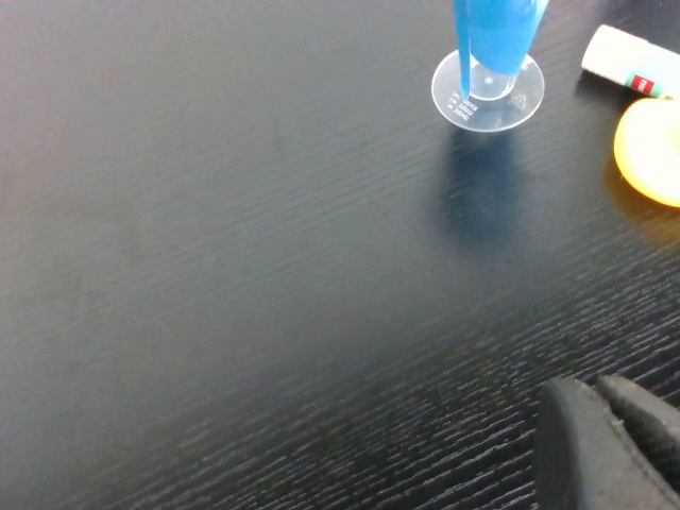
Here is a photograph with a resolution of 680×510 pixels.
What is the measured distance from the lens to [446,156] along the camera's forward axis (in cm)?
29.5

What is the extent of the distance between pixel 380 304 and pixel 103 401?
11.7cm

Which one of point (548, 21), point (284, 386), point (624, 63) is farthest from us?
point (548, 21)

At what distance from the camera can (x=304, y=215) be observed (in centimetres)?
28.9

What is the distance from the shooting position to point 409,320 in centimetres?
26.1

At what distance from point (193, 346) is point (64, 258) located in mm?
78

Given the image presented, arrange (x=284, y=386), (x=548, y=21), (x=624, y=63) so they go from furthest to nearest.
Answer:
(x=548, y=21), (x=624, y=63), (x=284, y=386)

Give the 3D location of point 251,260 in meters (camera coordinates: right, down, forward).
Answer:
(-0.039, 0.000, 0.281)

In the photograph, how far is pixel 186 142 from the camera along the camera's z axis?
31.5cm

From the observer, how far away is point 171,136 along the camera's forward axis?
318mm

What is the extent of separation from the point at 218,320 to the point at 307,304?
0.124ft

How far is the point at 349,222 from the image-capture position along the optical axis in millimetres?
285

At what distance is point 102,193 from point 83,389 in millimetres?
95

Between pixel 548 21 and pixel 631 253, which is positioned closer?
pixel 631 253

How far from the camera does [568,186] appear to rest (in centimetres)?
28.1

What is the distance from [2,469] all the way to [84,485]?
0.035m

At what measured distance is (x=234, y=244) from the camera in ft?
0.937

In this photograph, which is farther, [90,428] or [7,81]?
[7,81]

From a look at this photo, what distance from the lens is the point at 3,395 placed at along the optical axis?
264mm

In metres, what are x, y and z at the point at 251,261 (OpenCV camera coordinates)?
(-0.039, 0.000, 0.281)

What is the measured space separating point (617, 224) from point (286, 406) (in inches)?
6.09

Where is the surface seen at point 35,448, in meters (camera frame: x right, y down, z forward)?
(-0.119, 0.073, 0.253)

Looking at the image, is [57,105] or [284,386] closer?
[284,386]
